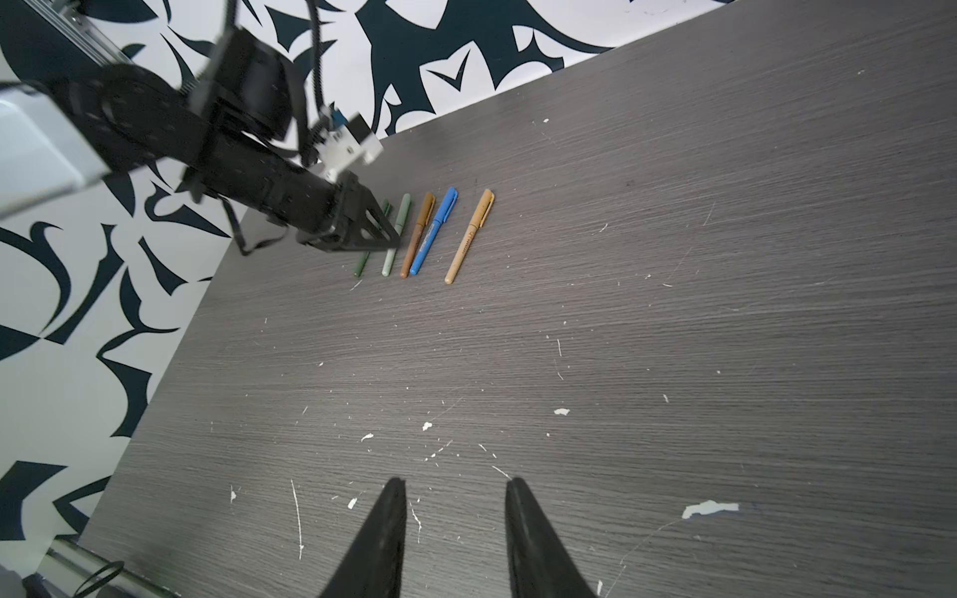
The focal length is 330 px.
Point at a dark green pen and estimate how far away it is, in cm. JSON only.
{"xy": [357, 272], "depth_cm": 50.7}
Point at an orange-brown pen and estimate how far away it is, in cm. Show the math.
Pixel: (430, 198)
Edges: (401, 277), (432, 193)
Apparent size = sqrt((432 - 401)**2 + (277 - 193)**2) = 90 px
Actual size ~ 13.4 cm
Depth = focal length * actual size / apparent size = 330 * 13.4 / 90 = 49.1 cm
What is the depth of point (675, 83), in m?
0.42
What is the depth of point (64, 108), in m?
0.22
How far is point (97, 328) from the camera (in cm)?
60.9
